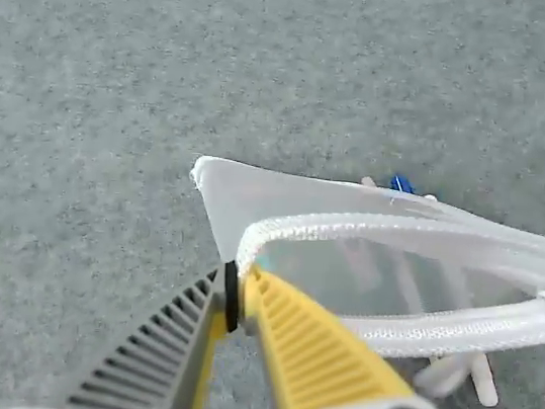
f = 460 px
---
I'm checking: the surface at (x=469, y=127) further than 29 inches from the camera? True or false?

false

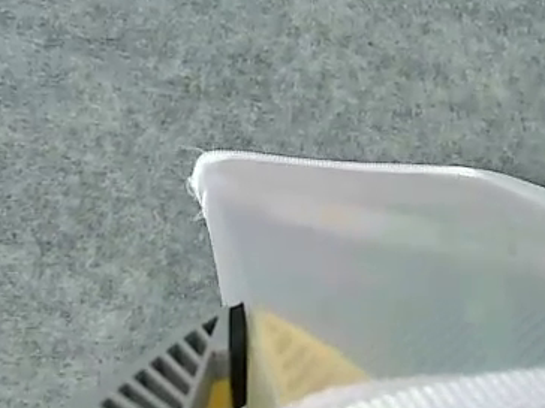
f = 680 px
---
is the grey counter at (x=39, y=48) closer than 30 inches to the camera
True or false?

true

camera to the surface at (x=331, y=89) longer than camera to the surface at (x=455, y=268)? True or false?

true

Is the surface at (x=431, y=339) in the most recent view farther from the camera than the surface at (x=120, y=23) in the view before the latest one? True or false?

false

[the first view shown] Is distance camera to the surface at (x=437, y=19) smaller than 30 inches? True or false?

true

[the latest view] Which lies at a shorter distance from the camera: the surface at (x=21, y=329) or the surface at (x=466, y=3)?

the surface at (x=21, y=329)

